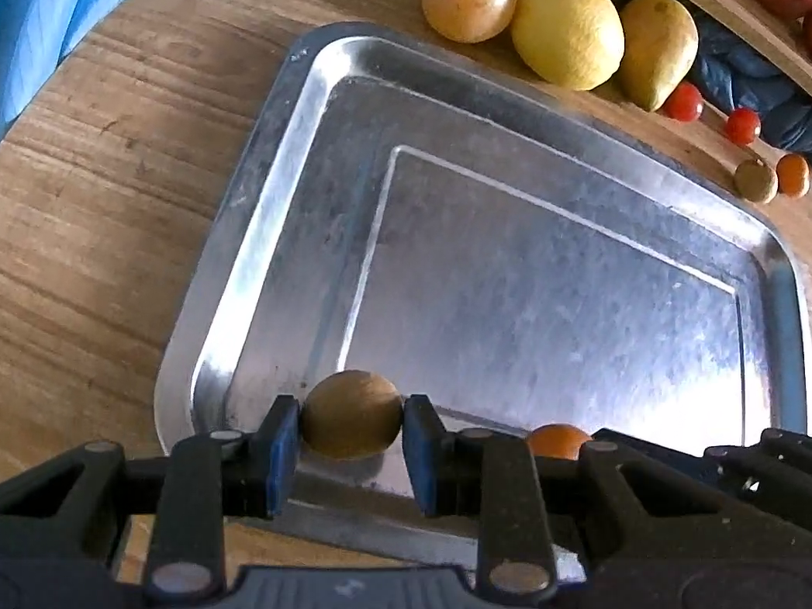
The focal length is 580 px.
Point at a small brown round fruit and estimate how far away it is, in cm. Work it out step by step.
Location: (351, 414)
Opposite edges: (348, 459), (354, 370)
Span in the image = √((354 − 348)² + (459 − 370)²) = 89 px
Actual span ≈ 2.3 cm
Distance from the camera = focal length × actual span / span in the image = 580 × 2.3 / 89 = 15.0 cm
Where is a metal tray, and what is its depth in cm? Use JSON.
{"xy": [268, 168], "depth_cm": 19.9}
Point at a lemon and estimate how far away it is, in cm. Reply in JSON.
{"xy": [568, 30], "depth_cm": 24.3}
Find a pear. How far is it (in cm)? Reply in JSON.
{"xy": [658, 46], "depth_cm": 26.9}
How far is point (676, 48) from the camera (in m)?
0.27
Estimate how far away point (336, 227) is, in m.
0.21
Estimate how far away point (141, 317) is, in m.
0.18
